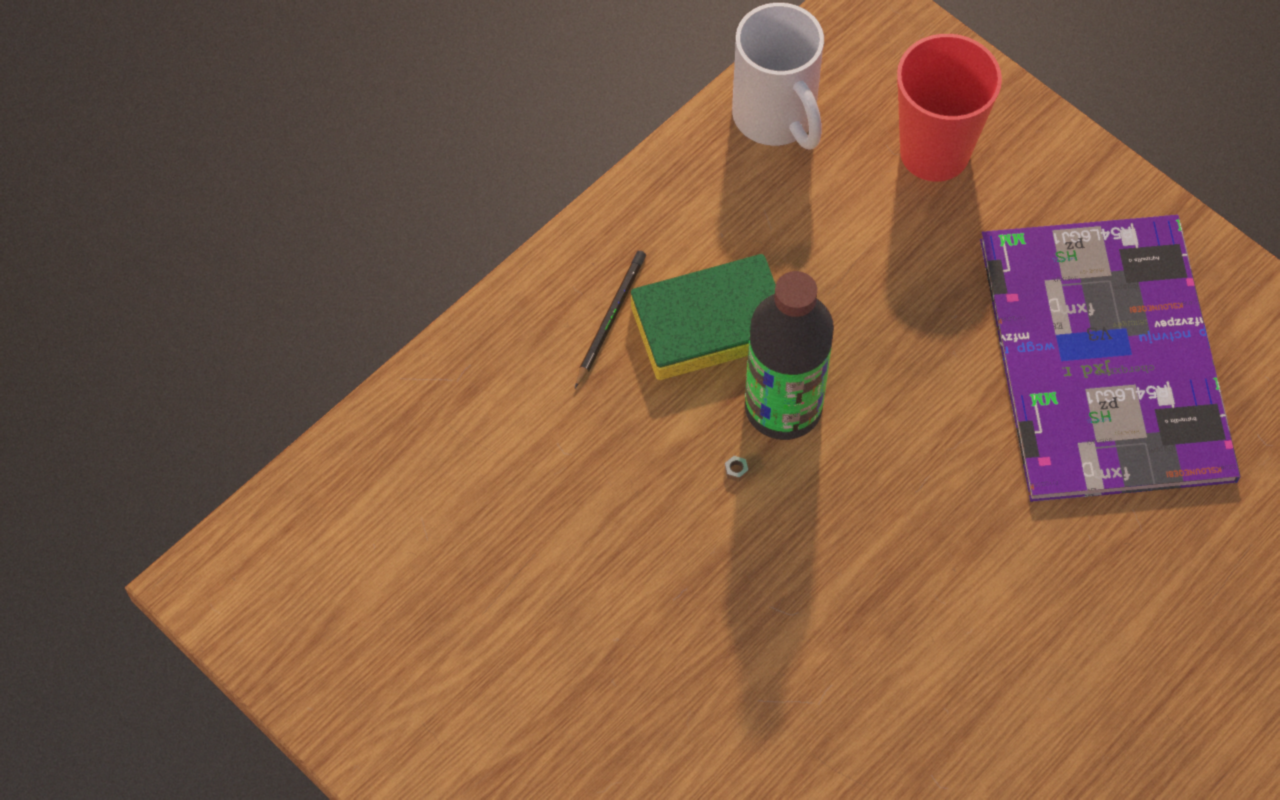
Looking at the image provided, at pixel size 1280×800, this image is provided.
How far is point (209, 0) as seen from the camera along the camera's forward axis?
9.175 feet

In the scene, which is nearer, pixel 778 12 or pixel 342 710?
pixel 342 710

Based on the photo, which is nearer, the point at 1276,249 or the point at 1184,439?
the point at 1184,439

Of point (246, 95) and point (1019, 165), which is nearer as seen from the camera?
point (1019, 165)

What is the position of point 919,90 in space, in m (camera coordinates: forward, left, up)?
(1.910, -0.225, 0.250)

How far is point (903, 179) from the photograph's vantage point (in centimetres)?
193.1

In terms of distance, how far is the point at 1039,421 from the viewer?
5.955 ft

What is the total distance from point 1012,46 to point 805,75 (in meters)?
0.955

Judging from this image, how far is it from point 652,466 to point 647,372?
0.268 feet

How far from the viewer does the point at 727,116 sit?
196.0 cm

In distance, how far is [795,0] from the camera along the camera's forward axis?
9.163 ft

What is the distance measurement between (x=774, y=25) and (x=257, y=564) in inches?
23.48

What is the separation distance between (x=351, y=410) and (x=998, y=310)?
512 mm

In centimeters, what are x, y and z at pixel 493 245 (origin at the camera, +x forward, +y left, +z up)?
(264.0, 16.3, 17.2)

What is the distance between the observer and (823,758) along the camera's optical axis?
67.12 inches

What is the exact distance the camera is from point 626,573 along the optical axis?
1772mm

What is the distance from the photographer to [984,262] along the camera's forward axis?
1.894 metres

